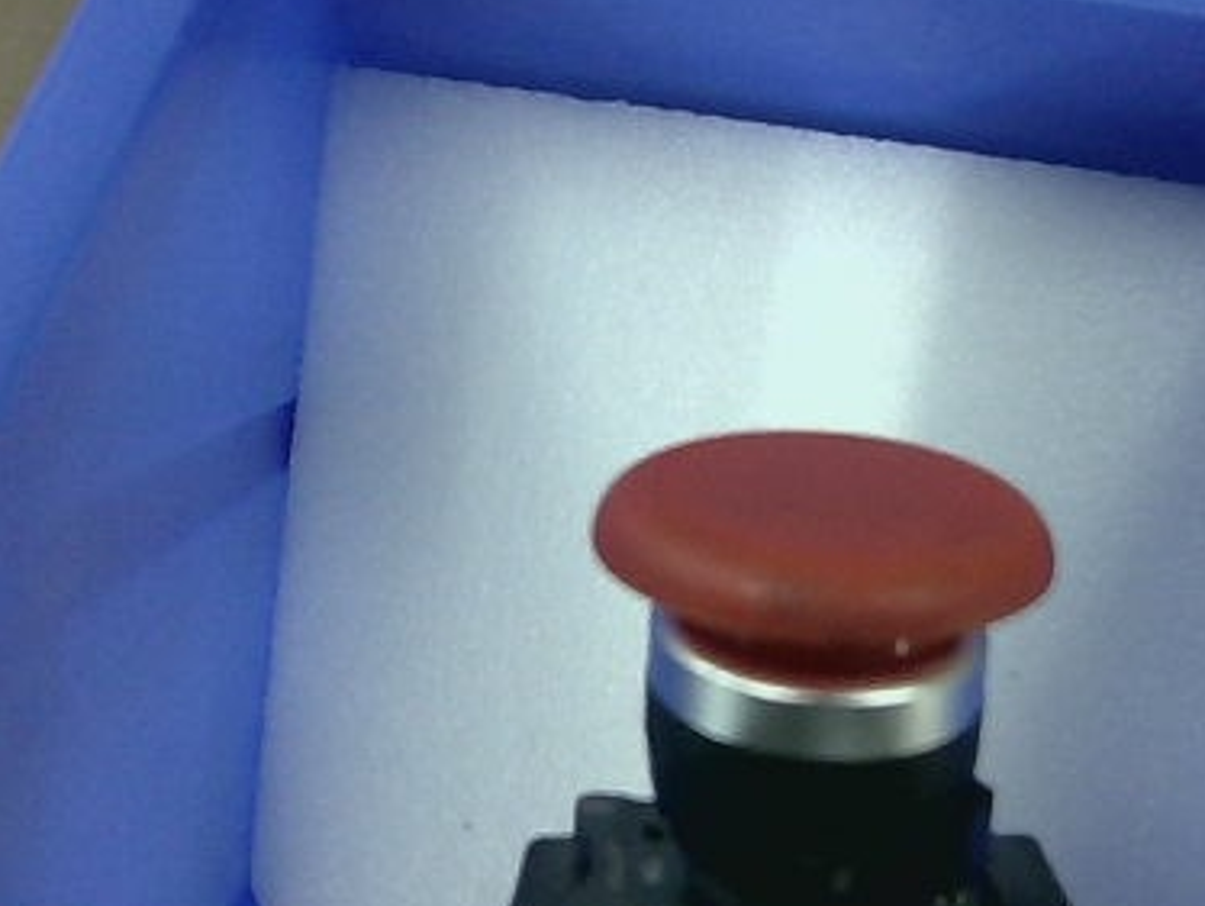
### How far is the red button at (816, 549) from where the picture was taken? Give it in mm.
I'd estimate 132 mm.

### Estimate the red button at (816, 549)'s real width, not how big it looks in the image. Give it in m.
Somewhere near 0.042 m.

